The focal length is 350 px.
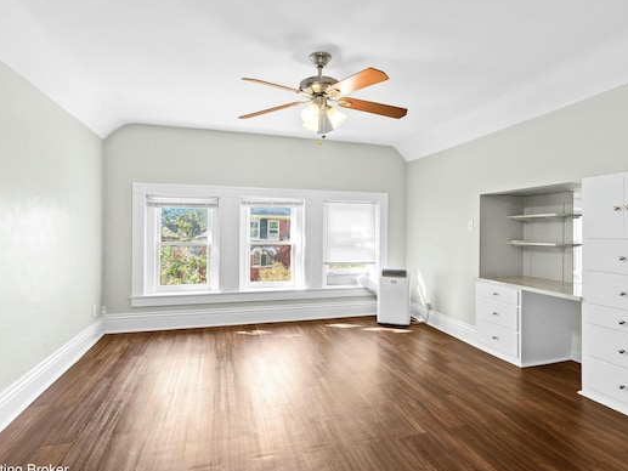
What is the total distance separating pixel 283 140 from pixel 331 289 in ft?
7.39

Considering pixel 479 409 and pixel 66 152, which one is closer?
pixel 479 409

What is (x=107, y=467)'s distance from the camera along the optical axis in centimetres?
194

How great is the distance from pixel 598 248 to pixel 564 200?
1.18 metres

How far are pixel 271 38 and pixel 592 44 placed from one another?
89.0 inches

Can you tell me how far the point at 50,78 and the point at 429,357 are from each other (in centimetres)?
417

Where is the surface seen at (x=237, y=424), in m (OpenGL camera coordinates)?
(-0.51, -1.26, -2.37)

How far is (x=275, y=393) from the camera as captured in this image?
281 cm

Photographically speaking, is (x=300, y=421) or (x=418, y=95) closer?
(x=300, y=421)

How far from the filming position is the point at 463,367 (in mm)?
3369

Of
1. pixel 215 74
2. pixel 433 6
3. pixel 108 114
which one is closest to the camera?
pixel 433 6

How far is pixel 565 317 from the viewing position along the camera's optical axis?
3.48 meters

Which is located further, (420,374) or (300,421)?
(420,374)

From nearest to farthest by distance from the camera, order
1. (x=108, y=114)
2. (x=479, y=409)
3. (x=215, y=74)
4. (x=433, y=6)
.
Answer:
(x=433, y=6) → (x=479, y=409) → (x=215, y=74) → (x=108, y=114)

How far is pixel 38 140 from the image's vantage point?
110 inches

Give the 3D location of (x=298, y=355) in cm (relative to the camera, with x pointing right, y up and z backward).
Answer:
(-16, -125, -369)

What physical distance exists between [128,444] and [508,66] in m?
3.82

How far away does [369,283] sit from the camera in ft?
17.5

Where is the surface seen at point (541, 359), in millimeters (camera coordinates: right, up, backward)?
(2230, -1221, -3415)

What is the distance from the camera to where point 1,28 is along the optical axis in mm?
2135

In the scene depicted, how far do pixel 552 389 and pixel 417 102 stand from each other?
291cm

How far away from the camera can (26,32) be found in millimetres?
2312

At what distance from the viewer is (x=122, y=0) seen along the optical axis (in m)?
2.09
